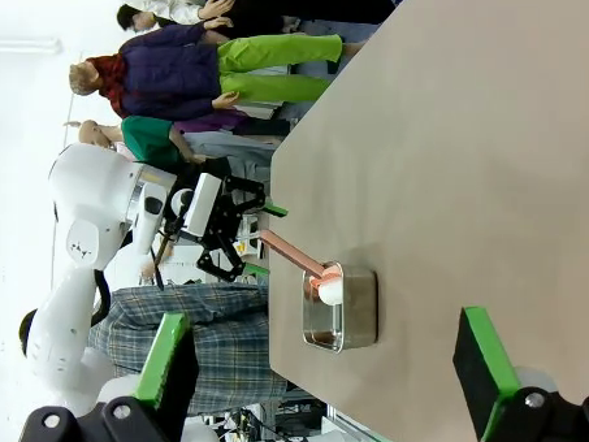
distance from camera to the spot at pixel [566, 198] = 0.324m
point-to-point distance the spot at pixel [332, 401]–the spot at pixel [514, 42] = 0.633m
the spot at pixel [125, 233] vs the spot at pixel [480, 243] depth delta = 0.207m
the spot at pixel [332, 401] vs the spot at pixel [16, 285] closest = the spot at pixel [332, 401]
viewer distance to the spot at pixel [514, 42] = 0.384m
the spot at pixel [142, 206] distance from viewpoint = 0.577m
